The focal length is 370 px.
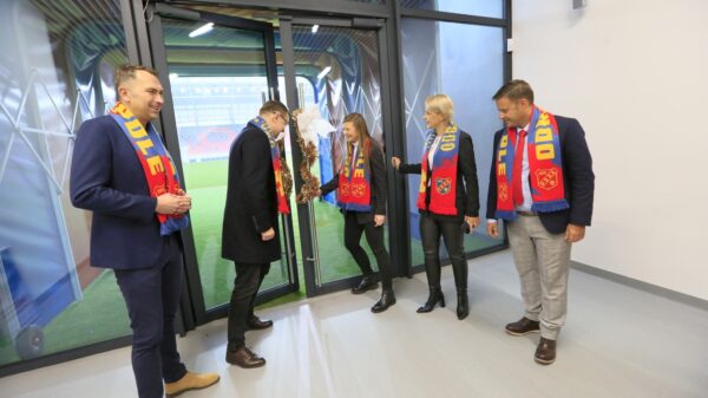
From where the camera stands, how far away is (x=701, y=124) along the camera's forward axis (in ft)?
8.01

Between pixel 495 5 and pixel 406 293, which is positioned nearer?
pixel 406 293

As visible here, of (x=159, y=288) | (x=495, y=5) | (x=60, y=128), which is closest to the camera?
(x=159, y=288)

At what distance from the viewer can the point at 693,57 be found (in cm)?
244

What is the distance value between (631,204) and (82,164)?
357 cm

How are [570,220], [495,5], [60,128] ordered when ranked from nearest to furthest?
[570,220], [60,128], [495,5]

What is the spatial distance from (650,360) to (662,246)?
113 cm

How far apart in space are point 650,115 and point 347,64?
2.47 m

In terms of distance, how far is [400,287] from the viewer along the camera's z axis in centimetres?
321

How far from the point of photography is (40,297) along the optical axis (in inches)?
96.9

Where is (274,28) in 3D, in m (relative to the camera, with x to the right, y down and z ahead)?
(-0.69, -1.46, 3.15)

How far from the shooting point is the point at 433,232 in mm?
2625

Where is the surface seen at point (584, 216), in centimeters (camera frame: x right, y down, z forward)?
(118, 9, 187)

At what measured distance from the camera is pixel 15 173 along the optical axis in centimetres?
228

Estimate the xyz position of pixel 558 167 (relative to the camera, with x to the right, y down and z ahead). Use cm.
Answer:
(107, -17, 190)

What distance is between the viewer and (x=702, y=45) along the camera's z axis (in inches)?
93.8

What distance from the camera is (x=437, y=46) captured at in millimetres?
3516

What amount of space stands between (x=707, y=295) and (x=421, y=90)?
8.75 ft

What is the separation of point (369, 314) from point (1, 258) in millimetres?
2402

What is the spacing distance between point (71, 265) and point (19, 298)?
1.06 feet

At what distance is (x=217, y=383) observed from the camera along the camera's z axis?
2.04 meters

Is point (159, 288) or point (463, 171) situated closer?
point (159, 288)

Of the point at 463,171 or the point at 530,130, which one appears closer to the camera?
the point at 530,130
